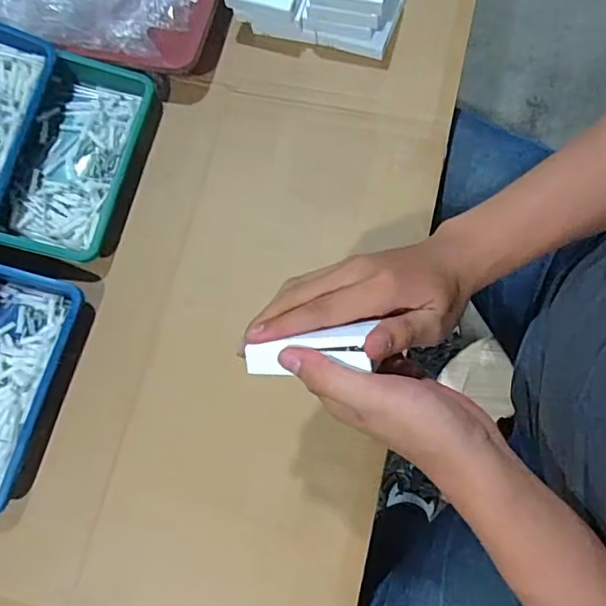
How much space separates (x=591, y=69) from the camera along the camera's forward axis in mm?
1406

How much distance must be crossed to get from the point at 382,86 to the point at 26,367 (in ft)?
1.678

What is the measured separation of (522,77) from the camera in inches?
55.05

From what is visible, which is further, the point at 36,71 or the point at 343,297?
the point at 36,71

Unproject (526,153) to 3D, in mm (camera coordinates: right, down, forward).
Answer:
(257, -172, 598)

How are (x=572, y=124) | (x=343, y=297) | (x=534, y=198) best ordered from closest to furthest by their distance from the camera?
(x=343, y=297) < (x=534, y=198) < (x=572, y=124)

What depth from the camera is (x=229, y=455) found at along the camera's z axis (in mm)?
605

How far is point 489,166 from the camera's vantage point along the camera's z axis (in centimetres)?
60.3

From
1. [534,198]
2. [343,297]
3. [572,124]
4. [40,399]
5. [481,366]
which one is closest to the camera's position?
[343,297]

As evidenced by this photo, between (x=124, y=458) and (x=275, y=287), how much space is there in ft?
0.817

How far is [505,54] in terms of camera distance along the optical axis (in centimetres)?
142.6

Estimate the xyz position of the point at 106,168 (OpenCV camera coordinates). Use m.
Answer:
(-0.229, -0.158, 0.621)

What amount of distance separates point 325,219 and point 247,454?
11.02 inches

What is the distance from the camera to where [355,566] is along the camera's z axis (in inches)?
20.86

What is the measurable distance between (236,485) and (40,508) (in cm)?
19.8

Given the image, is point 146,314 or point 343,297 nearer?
point 343,297

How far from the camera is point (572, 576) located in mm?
295

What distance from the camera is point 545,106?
137.9cm

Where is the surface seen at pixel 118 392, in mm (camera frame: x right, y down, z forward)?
(-207, 100, 614)

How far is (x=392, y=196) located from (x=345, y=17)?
0.210 m

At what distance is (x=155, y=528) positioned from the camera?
0.573 m

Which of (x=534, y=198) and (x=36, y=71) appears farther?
(x=36, y=71)

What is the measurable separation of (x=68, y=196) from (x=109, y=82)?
0.147m
